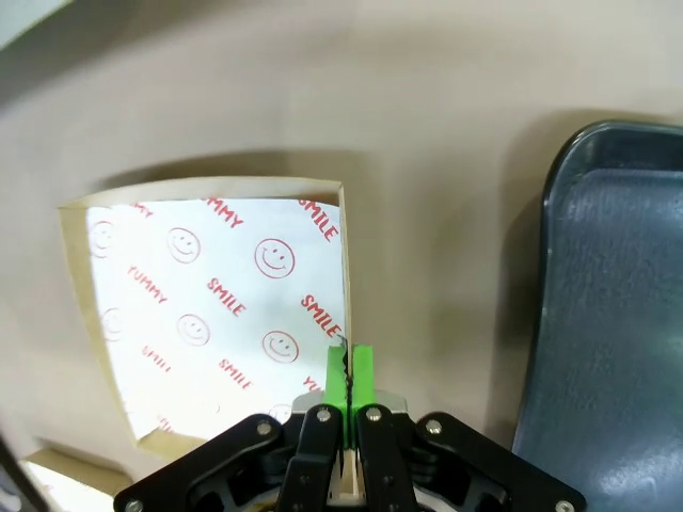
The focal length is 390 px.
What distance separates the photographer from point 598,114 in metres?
0.123

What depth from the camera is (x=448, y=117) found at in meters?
0.133

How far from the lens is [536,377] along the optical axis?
0.166 metres

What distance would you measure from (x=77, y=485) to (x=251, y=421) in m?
0.276

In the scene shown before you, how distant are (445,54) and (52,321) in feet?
0.846

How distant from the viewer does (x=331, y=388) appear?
116mm

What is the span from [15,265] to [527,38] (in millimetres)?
300

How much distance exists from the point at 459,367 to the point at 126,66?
205mm

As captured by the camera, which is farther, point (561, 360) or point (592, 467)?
point (592, 467)

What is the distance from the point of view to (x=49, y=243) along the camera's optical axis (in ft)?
0.569

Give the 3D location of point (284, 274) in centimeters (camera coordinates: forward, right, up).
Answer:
(15.0, -2.4, -0.4)

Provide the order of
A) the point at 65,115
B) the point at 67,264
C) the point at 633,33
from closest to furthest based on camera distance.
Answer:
the point at 633,33 < the point at 65,115 < the point at 67,264

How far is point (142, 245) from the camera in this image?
15.4 cm

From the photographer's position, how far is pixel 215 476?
0.079 metres

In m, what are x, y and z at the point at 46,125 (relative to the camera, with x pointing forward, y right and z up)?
(0.150, -0.157, 0.073)

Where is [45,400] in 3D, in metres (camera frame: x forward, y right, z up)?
(0.225, -0.237, -0.107)

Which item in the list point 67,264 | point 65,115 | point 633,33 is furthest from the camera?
point 67,264

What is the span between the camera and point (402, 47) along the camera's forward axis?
125 millimetres

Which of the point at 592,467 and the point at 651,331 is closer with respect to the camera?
the point at 651,331

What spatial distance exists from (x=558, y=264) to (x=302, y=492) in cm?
13.4

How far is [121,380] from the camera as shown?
0.618ft

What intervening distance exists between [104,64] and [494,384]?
239mm
